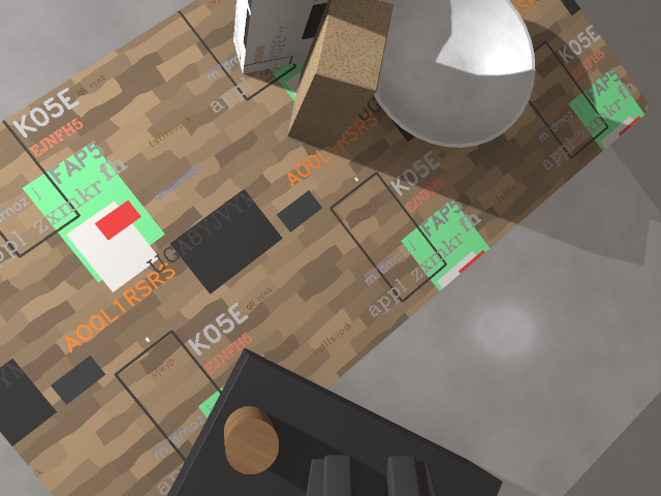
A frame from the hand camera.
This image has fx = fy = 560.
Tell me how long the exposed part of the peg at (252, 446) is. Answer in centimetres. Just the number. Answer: 4.5
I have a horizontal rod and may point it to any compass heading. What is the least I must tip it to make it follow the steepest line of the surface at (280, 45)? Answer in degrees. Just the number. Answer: 90
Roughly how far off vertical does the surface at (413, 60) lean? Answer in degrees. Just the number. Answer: 90
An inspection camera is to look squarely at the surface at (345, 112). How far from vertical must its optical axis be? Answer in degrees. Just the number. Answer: 90
